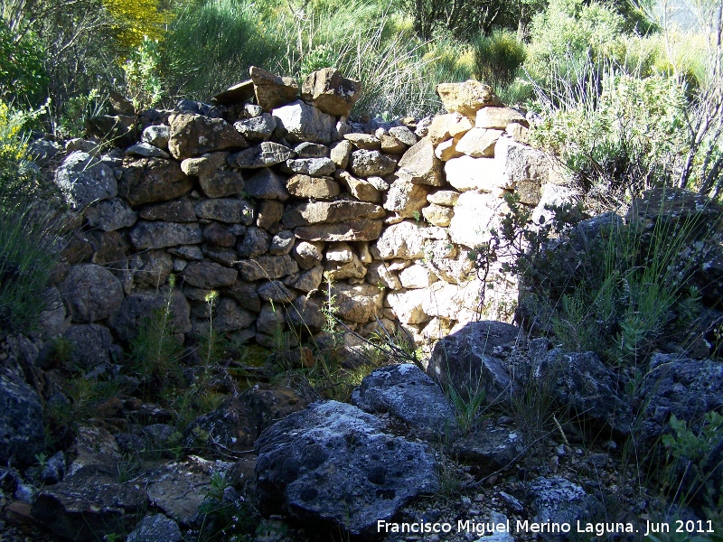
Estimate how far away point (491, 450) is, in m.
2.211
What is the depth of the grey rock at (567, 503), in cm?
199.6
